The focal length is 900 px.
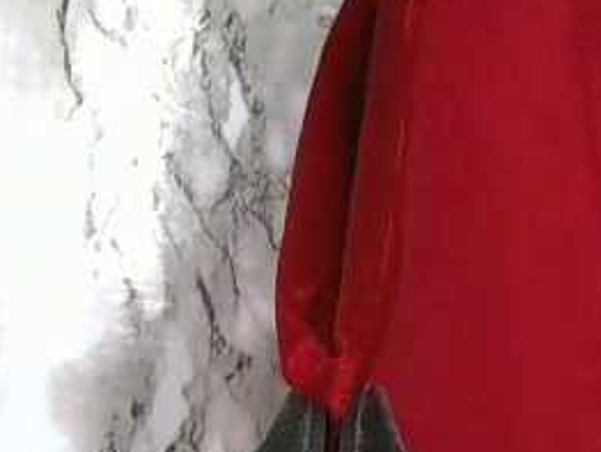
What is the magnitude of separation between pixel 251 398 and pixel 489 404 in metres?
0.064

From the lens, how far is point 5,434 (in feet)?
0.731

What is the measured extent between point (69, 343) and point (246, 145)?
6.9 centimetres

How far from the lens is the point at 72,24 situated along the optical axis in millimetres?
248

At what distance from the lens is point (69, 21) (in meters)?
0.247

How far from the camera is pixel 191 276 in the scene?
0.779 ft

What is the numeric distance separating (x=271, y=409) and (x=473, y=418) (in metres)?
0.054

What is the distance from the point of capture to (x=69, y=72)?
0.802 ft

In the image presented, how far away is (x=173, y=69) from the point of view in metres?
0.249

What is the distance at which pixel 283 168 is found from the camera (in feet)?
0.810

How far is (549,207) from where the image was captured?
249 mm

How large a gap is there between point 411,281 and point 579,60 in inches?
3.29

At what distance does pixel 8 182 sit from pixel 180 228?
0.044 metres

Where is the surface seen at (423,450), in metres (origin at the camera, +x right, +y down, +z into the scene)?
(0.032, 0.059, 0.230)

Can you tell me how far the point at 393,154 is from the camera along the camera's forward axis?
9.52 inches

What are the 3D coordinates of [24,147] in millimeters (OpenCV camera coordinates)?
(-70, -19, 239)

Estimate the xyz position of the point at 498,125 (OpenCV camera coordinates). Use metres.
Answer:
(0.056, -0.028, 0.251)
